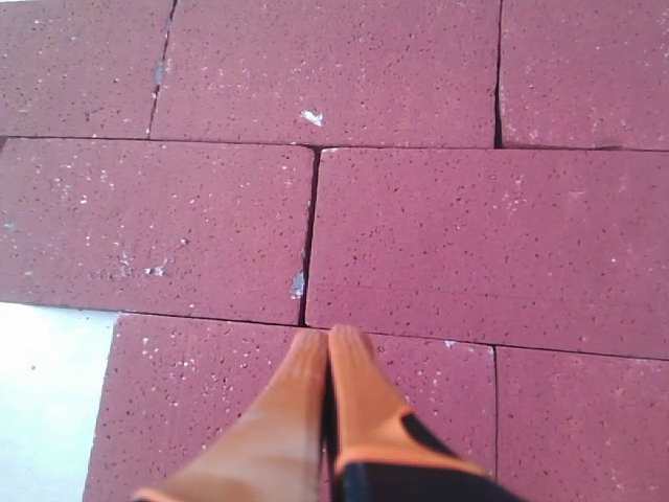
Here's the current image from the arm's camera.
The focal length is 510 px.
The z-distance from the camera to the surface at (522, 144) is 321 mm.
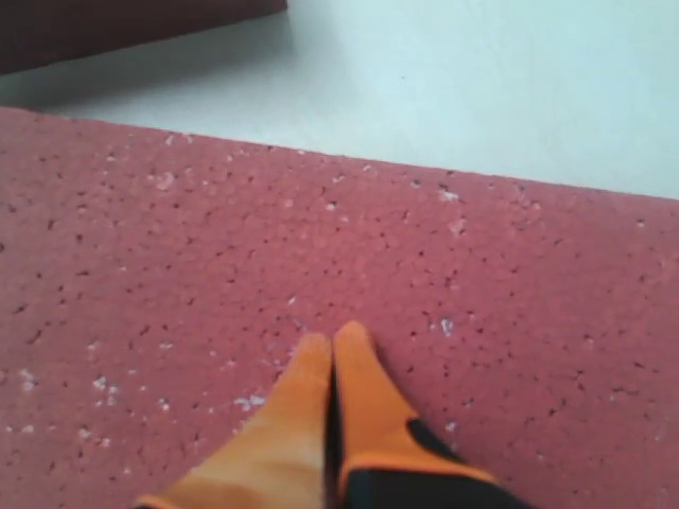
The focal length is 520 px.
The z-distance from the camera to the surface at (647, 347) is 121 mm.
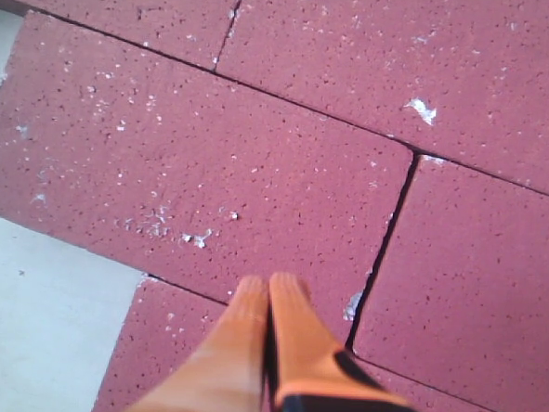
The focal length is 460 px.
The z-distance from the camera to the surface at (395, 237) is 256 mm.
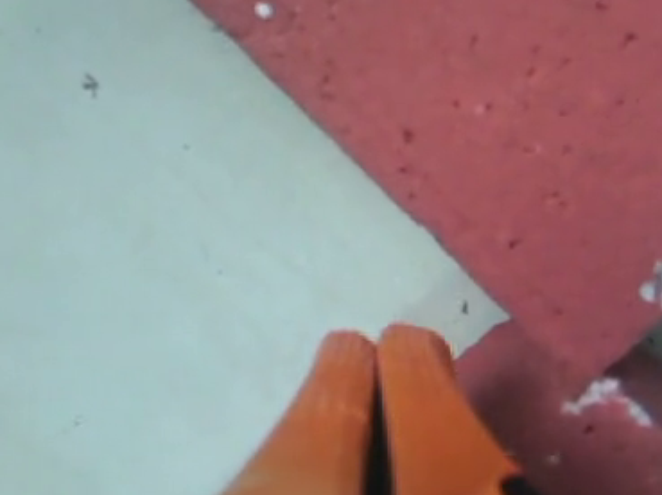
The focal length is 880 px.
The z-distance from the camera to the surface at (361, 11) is 116 mm.
